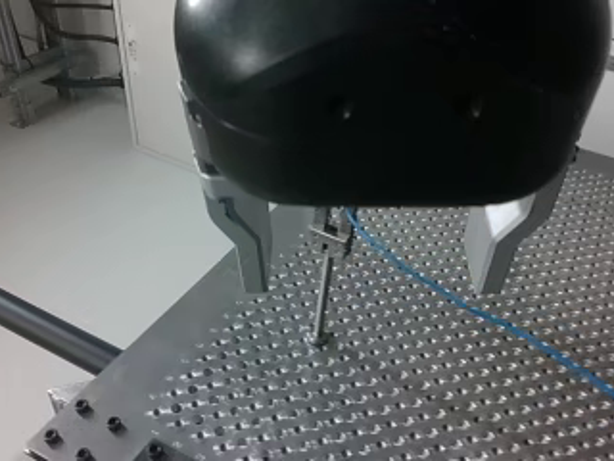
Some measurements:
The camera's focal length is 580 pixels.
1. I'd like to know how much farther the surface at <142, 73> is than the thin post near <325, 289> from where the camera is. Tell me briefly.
By about 1.325 m.
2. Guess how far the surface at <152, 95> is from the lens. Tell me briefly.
It's roughly 1.831 m from the lens.
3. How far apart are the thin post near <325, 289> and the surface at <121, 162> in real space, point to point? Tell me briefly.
I get 1.623 m.
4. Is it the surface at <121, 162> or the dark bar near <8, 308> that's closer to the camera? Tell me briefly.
The dark bar near <8, 308> is nearer.
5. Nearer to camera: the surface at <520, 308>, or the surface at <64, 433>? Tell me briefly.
The surface at <64, 433> is in front.
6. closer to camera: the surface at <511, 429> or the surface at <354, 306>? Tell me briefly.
The nearer one is the surface at <511, 429>.
